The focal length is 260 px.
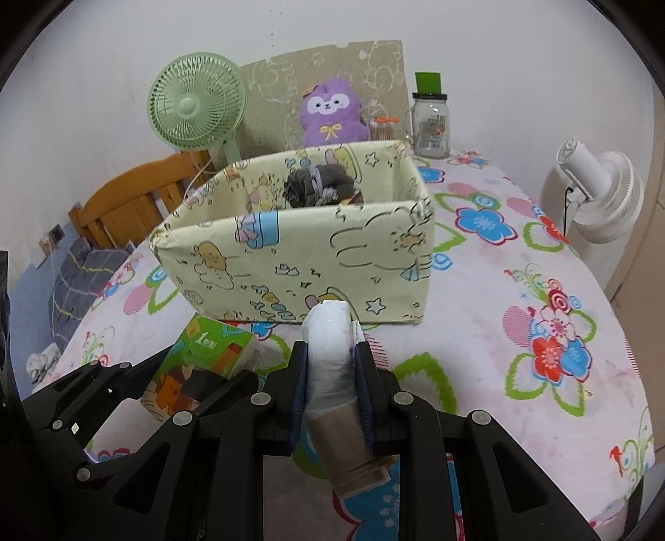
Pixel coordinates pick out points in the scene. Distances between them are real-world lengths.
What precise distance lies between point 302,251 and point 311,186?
3.32 inches

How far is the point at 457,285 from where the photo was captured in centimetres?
20.4

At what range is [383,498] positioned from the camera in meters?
0.10

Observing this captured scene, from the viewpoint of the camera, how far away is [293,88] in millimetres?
490

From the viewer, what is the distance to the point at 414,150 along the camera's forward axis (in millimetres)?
468

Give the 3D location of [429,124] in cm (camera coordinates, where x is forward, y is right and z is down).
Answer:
(40.2, 19.3, -31.3)

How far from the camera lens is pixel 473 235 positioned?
0.818ft

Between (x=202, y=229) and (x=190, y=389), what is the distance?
0.09 meters

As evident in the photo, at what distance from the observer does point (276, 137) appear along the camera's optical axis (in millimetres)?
589

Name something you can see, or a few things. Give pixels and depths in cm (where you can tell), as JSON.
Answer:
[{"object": "white fan", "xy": [599, 196]}, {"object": "box", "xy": [299, 271], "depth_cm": 15.5}, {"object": "white plastic-wrapped roll", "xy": [333, 366], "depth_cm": 10.7}]

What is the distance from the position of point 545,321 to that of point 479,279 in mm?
75

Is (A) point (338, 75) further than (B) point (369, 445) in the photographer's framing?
Yes

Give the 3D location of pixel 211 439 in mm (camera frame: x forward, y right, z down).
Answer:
(63, -37, 48)

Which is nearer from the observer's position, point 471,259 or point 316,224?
point 316,224

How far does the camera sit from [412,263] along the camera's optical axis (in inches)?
5.58

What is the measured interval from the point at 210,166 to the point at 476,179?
2.254ft

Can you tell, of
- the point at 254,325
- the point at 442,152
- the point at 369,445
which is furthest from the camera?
the point at 442,152

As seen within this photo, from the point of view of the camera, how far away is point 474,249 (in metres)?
0.23
